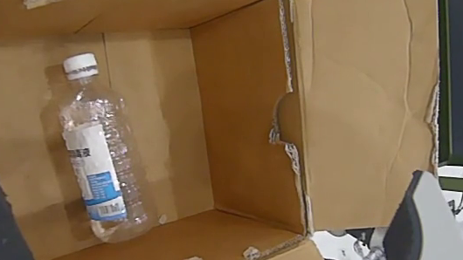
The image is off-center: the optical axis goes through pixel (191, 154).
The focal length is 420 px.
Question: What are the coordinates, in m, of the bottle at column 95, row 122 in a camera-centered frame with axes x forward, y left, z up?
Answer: (0.380, 0.094, 0.030)

